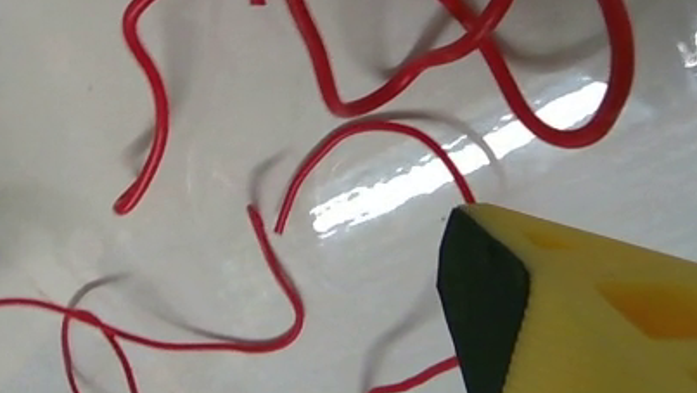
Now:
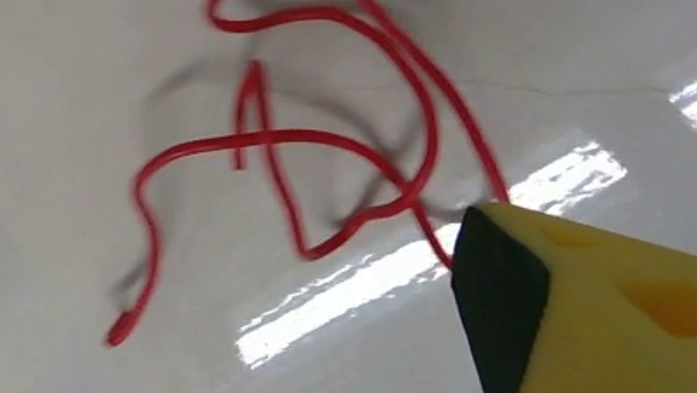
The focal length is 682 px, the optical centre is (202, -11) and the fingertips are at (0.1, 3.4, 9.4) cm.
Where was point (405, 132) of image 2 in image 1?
out of view
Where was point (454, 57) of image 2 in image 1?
out of view
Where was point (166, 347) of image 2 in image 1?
[183, 214]
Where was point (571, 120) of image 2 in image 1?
out of view
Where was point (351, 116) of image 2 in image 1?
out of view
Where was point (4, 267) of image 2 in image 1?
[8, 125]
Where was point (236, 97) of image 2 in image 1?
out of view
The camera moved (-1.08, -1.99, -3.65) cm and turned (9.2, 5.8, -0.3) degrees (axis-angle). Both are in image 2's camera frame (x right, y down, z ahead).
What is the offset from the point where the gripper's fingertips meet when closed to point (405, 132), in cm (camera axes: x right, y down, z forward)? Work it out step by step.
Same point in image 1: out of view, so can't triangulate
Estimated depth ≈ 15.4 cm
Right of the camera = (x − centre x) × depth / focal length = (405 − 202) × 15.4 / 682 = 4.6 cm
Down from the camera = (y − centre y) × depth / focal length = (132 − (-11)) × 15.4 / 682 = 3.2 cm
Offset = (right, down, depth) − fingertips = (4.6, 3.2, 15.4) − (0.1, 3.4, 9.4) = (4.5, -0.2, 6.0) cm
Would closing now pinch that exact spot? no
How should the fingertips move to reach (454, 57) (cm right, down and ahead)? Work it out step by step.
Same point in image 1: out of view, so can't triangulate
Estimated depth ≈ 14.7 cm
Right of the camera = (x − centre x) × depth / focal length = (454 − 202) × 14.7 / 682 = 5.4 cm
Down from the camera = (y − centre y) × depth / focal length = (57 − (-11)) × 14.7 / 682 = 1.5 cm
Offset = (right, down, depth) − fingertips = (5.4, 1.5, 14.7) − (0.1, 3.4, 9.4) = (5.3, -1.9, 5.3) cm
Would closing now pinch that exact spot? no
